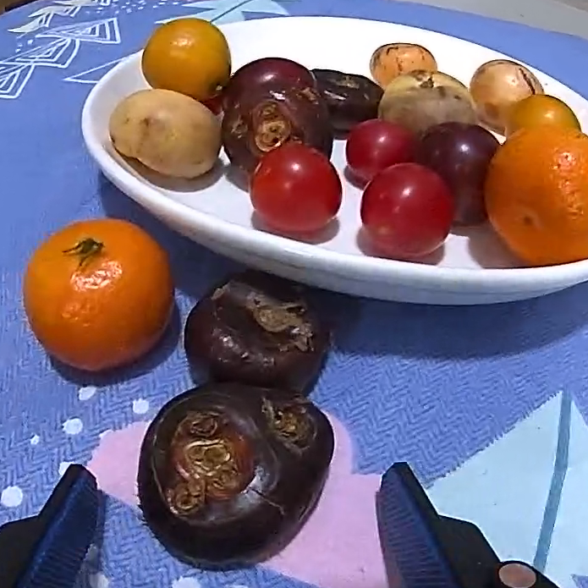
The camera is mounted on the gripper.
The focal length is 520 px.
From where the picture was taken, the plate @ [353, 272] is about 129 millimetres away.
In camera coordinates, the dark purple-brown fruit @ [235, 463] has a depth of 113 millimetres.
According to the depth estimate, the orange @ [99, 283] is 132 millimetres from the camera.
